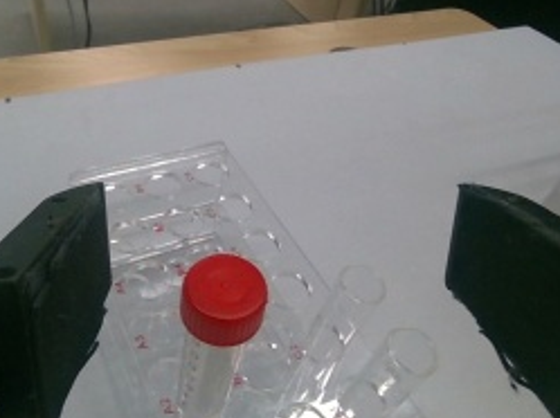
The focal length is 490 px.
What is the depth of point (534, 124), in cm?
43.1
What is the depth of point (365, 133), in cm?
39.3
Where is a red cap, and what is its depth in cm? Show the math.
Location: (223, 300)
Endpoints: (223, 255), (223, 344)
Apparent size = 344 − 255 = 89 px
Physical size ≈ 2.2 cm
Distance from the camera = focal length × physical size ÷ apparent size = 490 × 2.2 ÷ 89 = 12.1 cm
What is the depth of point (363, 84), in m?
0.449
